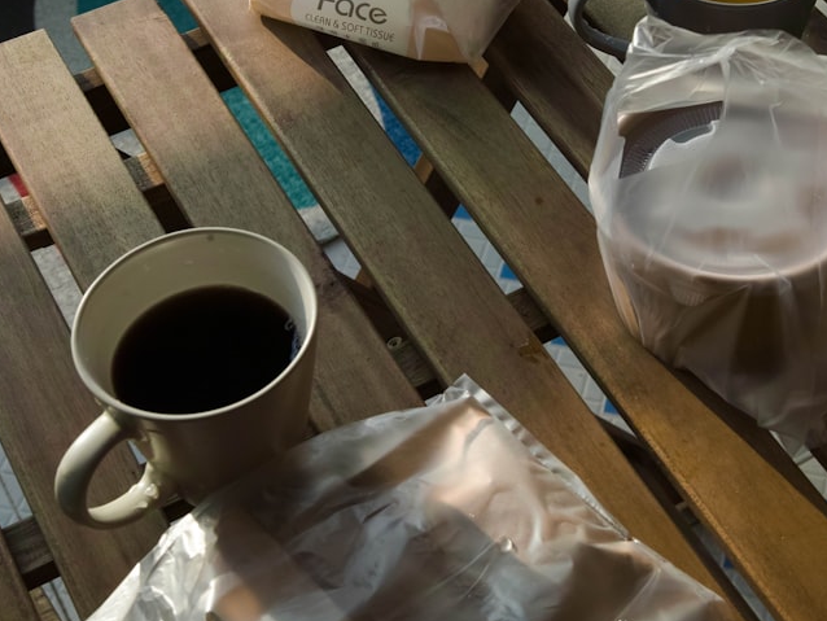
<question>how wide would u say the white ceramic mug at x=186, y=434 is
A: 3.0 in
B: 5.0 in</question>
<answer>B</answer>
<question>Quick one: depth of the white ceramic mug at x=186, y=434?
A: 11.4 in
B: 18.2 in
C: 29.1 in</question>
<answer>C</answer>
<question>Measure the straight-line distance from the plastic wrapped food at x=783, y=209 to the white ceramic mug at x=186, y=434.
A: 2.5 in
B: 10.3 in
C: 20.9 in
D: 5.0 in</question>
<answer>B</answer>
